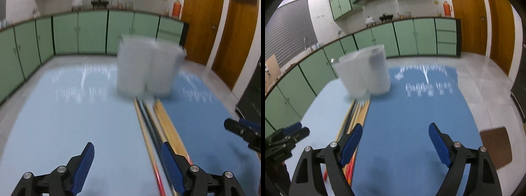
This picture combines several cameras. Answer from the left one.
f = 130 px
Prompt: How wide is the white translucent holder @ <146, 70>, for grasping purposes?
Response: 2.7 in.

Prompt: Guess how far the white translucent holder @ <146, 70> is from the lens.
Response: 10.2 in.

